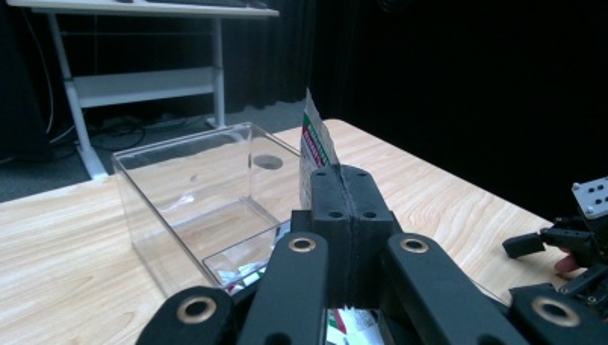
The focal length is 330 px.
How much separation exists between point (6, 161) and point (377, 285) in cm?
195.5

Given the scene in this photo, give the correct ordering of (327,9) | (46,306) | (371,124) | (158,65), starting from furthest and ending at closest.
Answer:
(158,65) > (371,124) > (327,9) > (46,306)

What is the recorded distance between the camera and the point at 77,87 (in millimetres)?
1436

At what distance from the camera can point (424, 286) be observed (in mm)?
59

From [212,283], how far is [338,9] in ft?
4.681

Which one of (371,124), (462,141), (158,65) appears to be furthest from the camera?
(158,65)

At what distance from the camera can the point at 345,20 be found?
1.393m

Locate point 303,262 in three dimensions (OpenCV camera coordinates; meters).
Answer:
(0.000, 0.018, 0.065)

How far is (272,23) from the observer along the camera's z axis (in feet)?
6.661

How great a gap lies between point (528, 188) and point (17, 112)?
1.799m

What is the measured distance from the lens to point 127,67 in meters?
1.672

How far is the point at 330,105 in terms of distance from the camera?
1.600m

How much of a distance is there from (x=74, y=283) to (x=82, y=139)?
1.469 meters

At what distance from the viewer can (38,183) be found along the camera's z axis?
1371 mm

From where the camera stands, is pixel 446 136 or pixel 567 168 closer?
pixel 567 168

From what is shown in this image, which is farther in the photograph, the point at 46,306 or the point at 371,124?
the point at 371,124

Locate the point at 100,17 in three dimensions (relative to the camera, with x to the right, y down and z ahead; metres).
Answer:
(-0.947, -0.722, 1.523)

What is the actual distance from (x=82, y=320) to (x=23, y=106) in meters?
1.323

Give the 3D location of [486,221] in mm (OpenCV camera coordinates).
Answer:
(255, 69, 455)

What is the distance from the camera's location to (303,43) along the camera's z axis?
2148 mm

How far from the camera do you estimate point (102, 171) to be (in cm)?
144.9

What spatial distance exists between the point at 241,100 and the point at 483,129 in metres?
1.547
